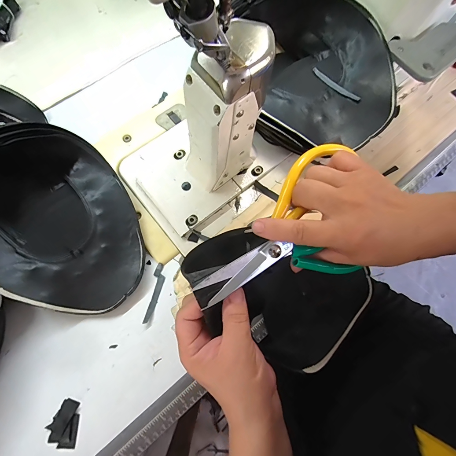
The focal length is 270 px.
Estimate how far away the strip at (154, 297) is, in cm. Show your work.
Edges: (161, 263), (147, 323)
Physical span ≈ 7.5 cm
Apparent span = √((161 − 147)² + (323 − 263)²) = 62 px
Depth = focal length × physical span ÷ apparent span = 270 × 7.5 ÷ 62 = 32.7 cm
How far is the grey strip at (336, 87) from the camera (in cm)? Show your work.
Edges: (312, 70), (358, 102)
Physical span ≈ 6.9 cm
Apparent span = √((358 − 312)² + (102 − 70)²) = 56 px
Depth = focal length × physical span ÷ apparent span = 270 × 6.9 ÷ 56 = 33.3 cm
